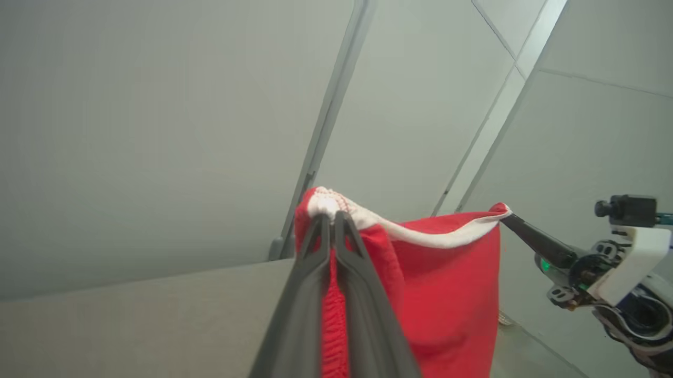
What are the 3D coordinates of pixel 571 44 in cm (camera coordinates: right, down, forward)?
(94.0, -62.8, 97.2)

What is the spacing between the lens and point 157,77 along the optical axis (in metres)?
0.474

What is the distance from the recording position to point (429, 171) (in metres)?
1.278

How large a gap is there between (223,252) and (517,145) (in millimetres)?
1248

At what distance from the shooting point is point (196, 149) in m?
0.576

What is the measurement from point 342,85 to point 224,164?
1.294ft

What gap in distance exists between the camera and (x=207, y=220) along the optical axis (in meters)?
0.664

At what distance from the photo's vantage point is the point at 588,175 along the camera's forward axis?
3.009 feet

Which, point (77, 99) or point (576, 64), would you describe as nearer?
point (77, 99)

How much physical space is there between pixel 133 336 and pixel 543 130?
55.89 inches

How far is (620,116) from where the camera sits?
85.6cm

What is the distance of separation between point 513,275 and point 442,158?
61.8 cm

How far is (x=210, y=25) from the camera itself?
1.607 ft

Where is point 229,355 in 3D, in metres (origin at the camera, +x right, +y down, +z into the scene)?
(-0.151, 0.218, 0.357)

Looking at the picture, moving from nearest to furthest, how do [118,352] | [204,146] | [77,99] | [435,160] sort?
[118,352]
[77,99]
[204,146]
[435,160]

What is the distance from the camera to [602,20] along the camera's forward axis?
89.4 cm

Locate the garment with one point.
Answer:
(452, 293)
